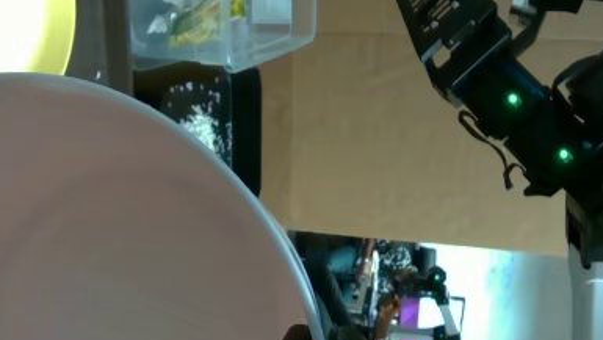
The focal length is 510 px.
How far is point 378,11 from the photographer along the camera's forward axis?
905mm

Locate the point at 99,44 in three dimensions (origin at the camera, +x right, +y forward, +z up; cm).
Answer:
(-16.2, 41.2, 10.1)

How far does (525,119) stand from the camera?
393mm

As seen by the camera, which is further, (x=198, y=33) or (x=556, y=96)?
(x=198, y=33)

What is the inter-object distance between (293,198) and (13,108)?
0.96 metres

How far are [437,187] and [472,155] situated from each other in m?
0.09

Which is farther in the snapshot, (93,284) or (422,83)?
(422,83)

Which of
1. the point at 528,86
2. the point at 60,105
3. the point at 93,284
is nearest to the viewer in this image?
the point at 60,105

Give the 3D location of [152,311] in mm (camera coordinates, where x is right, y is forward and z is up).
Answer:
(-36, 123, -34)

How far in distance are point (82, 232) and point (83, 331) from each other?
0.03m

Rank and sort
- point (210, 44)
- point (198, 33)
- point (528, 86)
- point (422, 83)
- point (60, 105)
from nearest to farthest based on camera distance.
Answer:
1. point (60, 105)
2. point (528, 86)
3. point (210, 44)
4. point (198, 33)
5. point (422, 83)

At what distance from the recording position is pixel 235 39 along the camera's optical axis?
0.45 m

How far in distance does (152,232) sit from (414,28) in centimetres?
33.2

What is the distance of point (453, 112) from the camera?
0.92m

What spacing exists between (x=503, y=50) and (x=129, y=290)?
35.9cm

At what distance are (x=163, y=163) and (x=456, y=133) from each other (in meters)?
0.88

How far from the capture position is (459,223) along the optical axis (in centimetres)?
98.2

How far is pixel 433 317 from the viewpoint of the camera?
2.62 meters

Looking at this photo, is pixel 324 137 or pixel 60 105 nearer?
pixel 60 105

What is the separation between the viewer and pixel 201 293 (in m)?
0.12

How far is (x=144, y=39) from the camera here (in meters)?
0.46

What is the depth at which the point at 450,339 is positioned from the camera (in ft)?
8.32

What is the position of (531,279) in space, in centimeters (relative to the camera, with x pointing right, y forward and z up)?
(153.0, 332.0, -72.8)
